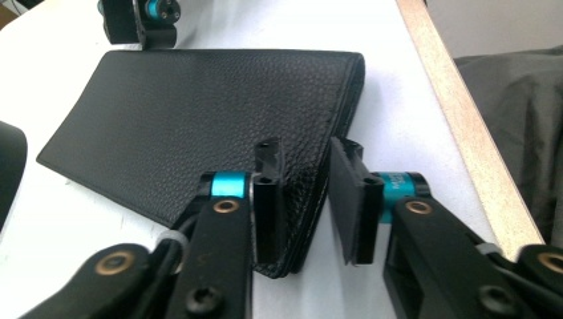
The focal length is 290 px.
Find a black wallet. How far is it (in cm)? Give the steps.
Position in the image: (173, 114)
Edge pixels: (163, 223), (247, 51)
Size in the image = √((247 − 163)² + (223 − 51)²) = 191 px
Physical size ≈ 8.8 cm
Depth = focal length × physical size / size in the image = 290 × 8.8 / 191 = 13.4 cm
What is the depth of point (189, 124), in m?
0.139
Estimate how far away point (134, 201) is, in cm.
13.5
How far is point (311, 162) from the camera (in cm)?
9.7
